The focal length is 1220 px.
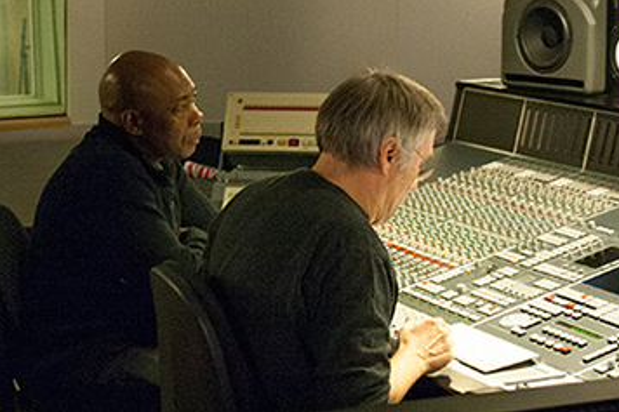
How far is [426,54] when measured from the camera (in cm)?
449

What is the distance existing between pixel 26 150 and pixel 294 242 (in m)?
2.74

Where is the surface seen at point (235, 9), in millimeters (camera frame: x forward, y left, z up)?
(4453, 268, 716)

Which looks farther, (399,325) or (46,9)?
(46,9)

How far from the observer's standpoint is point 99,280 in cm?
258

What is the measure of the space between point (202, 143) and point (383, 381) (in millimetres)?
2459

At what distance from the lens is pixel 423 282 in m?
2.41

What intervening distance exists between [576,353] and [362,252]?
463mm

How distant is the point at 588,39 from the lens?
10.3ft

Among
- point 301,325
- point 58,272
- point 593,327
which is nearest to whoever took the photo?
point 301,325

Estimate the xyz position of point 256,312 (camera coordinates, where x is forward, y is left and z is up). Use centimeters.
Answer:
(181, 8, -16)

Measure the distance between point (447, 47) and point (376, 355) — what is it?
9.30 feet

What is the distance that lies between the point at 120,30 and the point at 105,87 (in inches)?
64.1

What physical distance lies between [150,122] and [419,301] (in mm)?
824

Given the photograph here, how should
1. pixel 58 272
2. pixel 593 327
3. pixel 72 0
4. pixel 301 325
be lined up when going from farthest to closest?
pixel 72 0 > pixel 58 272 > pixel 593 327 > pixel 301 325

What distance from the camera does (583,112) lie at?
309 centimetres

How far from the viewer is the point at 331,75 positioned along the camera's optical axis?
14.9 feet

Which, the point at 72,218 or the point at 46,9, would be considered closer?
the point at 72,218

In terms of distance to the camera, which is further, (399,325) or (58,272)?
(58,272)

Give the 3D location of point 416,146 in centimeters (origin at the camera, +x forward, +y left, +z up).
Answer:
(195, -17, 9)

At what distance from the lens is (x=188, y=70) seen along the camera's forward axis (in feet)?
14.6

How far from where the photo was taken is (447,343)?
6.64ft

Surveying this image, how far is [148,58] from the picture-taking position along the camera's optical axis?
2.87 metres
